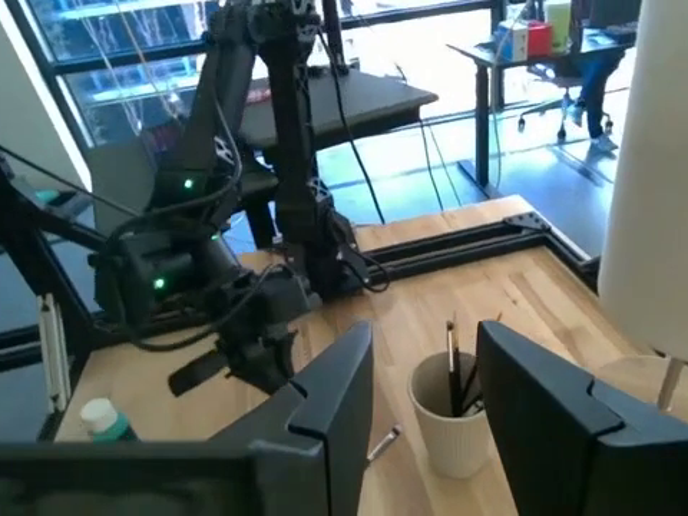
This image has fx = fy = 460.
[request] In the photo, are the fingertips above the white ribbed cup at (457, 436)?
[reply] yes
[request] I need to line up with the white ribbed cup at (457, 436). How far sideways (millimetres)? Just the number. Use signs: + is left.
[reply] -49
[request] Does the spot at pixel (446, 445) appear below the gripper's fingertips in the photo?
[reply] yes
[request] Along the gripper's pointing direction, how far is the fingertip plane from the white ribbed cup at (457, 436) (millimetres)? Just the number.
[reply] 226
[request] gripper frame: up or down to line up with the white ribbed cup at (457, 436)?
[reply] down
